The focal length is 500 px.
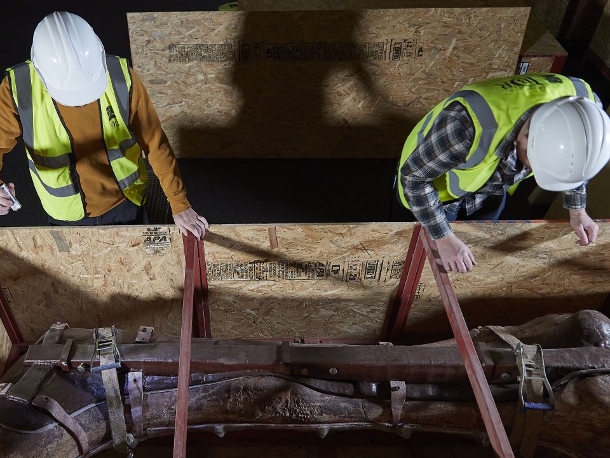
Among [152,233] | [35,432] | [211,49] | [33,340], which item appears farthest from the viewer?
[211,49]

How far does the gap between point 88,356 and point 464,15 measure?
11.7ft

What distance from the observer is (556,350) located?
2.35 meters

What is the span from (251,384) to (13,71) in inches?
67.5

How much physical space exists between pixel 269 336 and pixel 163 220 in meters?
1.00

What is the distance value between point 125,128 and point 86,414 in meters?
1.30

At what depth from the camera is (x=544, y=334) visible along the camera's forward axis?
8.50 feet

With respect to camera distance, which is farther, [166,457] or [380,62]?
[380,62]

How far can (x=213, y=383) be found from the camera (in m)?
2.33

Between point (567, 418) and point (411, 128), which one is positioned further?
point (411, 128)

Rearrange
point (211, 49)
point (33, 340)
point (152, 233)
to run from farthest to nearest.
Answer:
point (211, 49) > point (33, 340) > point (152, 233)

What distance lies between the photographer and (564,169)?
196cm

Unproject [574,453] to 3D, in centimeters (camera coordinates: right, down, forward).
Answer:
(121, 101, 218)

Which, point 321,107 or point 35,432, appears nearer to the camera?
point 35,432

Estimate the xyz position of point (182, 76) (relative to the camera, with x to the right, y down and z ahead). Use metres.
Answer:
(-1.02, -1.28, 4.24)

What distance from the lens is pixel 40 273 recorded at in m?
2.75

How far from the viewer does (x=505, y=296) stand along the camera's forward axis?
2947mm

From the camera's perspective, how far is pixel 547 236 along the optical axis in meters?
2.60

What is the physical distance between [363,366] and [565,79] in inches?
63.3

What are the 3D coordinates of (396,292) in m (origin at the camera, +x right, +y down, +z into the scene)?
(0.54, 0.38, 2.94)

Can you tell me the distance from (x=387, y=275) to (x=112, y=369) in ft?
4.88

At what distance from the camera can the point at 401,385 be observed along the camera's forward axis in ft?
7.42

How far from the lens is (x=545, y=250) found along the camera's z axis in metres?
2.68
